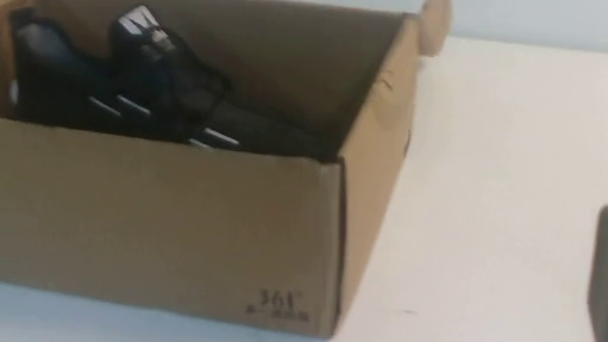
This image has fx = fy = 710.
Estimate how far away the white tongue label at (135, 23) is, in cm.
51.4
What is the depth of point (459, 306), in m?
0.43
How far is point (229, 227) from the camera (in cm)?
37.1
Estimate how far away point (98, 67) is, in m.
0.52
